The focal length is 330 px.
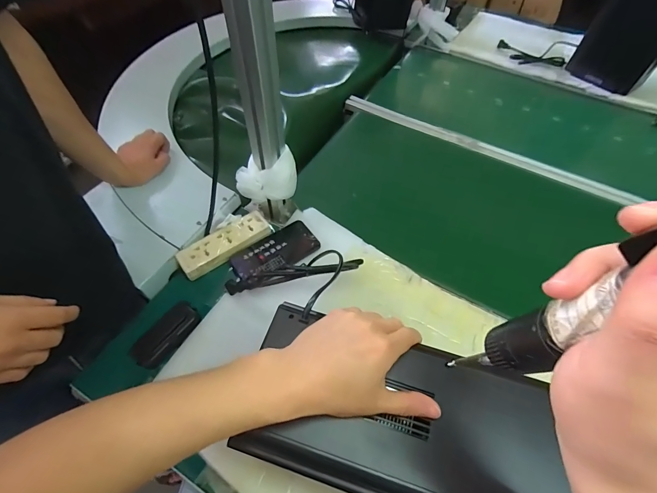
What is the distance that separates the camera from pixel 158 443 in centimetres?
25.4

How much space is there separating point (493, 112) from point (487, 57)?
0.714 ft

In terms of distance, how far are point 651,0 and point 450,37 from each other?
0.486 m

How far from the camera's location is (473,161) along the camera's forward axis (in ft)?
2.683

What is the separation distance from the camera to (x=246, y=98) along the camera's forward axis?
442mm

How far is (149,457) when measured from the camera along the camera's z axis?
9.99 inches

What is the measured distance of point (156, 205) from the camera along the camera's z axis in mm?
678

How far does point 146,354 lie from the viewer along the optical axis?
500 mm

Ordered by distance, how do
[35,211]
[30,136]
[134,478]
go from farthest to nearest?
[35,211] → [30,136] → [134,478]

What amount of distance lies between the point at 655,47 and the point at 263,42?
3.625 ft

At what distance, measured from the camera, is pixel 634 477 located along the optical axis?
0.424 ft

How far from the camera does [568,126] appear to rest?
918 millimetres

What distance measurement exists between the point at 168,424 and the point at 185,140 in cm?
73.8

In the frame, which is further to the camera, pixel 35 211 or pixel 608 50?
pixel 608 50

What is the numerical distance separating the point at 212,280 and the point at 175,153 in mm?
298

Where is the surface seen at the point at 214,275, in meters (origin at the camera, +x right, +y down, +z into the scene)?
(-0.206, 0.053, 0.599)

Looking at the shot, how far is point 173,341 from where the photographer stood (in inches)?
20.35

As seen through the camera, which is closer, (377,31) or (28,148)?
(28,148)

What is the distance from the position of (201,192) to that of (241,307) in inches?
11.04

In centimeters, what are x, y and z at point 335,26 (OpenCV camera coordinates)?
(2.2, -71.5, 108.1)

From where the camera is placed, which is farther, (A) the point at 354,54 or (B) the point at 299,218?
(A) the point at 354,54

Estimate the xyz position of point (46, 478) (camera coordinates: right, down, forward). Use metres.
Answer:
(-0.198, 0.163, 0.233)

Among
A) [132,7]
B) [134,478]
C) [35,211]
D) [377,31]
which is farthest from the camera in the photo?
[132,7]
